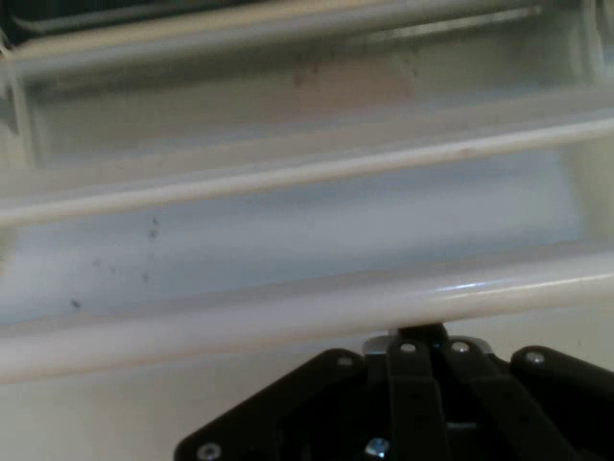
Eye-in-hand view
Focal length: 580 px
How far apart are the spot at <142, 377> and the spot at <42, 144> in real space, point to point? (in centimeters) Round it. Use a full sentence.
The spot at <142, 377> and the spot at <42, 144> are 18 cm apart.
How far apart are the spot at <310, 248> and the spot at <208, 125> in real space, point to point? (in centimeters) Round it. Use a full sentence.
The spot at <310, 248> and the spot at <208, 125> are 12 cm apart.
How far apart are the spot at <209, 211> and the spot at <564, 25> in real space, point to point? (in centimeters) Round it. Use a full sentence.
The spot at <209, 211> and the spot at <564, 25> are 25 cm apart.
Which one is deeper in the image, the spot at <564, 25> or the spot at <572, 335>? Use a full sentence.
Of the spot at <572, 335> and the spot at <564, 25>, the more distant from the viewpoint is the spot at <564, 25>.
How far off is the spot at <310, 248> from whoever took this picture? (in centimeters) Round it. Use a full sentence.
The spot at <310, 248> appears at a camera distance of 33 cm.
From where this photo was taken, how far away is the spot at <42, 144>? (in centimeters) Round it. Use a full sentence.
The image puts the spot at <42, 144> at a depth of 38 cm.
